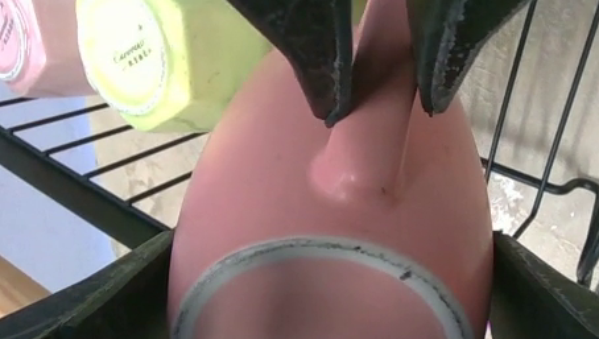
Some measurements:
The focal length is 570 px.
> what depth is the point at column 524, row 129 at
It's roughly 10.4 inches from the lens.
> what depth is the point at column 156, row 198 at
It's roughly 18.1 inches from the lens.
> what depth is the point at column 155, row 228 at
It's roughly 8.3 inches from the lens.
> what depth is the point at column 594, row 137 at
It's roughly 9.6 inches from the lens.
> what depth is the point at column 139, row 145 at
It's roughly 17.8 inches from the lens.
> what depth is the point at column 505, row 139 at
It's roughly 10.7 inches from the lens.
